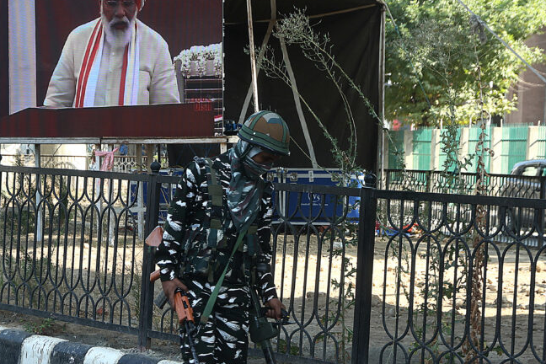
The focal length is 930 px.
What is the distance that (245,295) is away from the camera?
4460mm

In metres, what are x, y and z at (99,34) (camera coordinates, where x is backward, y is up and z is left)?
(-10.69, 1.70, 2.01)

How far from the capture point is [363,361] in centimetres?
495

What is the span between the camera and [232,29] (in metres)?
14.3

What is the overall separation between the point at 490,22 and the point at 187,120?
22569 millimetres

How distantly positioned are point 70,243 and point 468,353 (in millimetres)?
2879

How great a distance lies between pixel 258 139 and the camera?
419cm

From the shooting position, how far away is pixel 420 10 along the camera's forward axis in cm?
2963

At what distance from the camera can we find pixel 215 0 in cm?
1029

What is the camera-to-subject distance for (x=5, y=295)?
6.96m

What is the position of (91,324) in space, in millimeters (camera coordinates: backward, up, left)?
(-5979, -926, 1177)

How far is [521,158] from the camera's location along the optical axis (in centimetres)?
3383

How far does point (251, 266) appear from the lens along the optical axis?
448 centimetres

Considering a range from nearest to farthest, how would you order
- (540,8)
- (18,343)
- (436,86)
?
(18,343), (436,86), (540,8)

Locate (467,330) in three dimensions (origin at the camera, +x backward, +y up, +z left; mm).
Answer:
(-4666, -745, -972)

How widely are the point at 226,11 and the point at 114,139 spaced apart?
385cm

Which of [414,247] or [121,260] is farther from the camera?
[121,260]

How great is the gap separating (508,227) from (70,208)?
2.91 m

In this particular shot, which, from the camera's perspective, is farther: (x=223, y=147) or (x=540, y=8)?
(x=540, y=8)

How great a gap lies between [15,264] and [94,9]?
5025 millimetres

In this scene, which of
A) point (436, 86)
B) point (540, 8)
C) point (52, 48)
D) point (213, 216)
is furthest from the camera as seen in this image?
point (540, 8)

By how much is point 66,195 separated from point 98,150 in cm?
654

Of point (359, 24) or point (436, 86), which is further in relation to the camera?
point (436, 86)
